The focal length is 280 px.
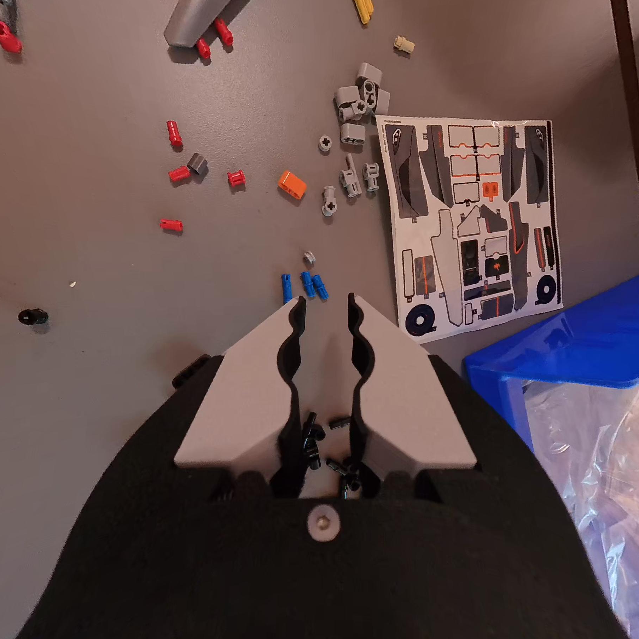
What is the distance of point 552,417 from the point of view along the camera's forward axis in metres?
0.189

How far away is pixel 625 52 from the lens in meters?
0.238

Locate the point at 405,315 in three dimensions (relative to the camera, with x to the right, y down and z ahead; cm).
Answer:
(6.1, -0.2, 19.8)

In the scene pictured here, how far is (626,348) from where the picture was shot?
14.4 cm

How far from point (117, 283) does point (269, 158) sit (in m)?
0.109

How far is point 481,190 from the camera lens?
8.14 inches

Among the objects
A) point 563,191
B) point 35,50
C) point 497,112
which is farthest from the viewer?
point 563,191

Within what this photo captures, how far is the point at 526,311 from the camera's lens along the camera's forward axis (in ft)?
0.755

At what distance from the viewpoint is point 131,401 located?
0.159 meters

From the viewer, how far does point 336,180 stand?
0.181 m

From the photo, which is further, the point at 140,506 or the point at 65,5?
the point at 65,5

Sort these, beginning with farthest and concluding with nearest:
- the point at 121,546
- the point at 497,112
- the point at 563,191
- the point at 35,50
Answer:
the point at 563,191
the point at 497,112
the point at 35,50
the point at 121,546

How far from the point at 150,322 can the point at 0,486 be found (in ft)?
0.351

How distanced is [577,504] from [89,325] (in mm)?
307

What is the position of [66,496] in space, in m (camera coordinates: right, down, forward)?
(-0.134, 0.095, 0.154)

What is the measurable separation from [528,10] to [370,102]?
154 millimetres

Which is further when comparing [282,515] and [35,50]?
[35,50]

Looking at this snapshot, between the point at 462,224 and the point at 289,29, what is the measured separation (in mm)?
157

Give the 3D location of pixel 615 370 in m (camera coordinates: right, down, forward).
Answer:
(0.139, 0.024, 0.129)

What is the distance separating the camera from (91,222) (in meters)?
0.148

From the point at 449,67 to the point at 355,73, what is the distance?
2.79 inches

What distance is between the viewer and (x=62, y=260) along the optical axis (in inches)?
5.76

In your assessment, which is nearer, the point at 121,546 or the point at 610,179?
the point at 121,546
